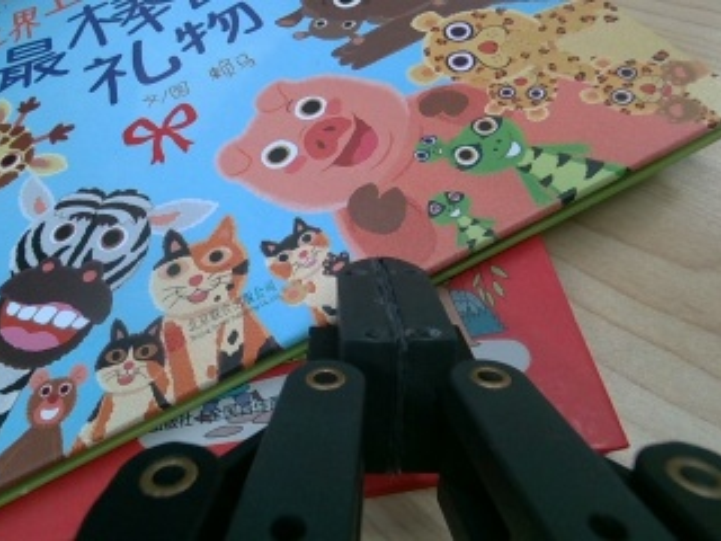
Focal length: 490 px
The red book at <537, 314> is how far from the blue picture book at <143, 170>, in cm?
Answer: 11.2 centimetres
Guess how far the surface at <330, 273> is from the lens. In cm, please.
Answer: 10.6 centimetres
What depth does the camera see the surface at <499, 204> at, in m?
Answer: 0.116 metres
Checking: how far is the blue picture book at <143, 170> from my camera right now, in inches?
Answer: 5.4 inches
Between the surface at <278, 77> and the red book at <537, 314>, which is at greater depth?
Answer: the surface at <278, 77>
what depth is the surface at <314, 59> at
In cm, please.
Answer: 15.0 centimetres
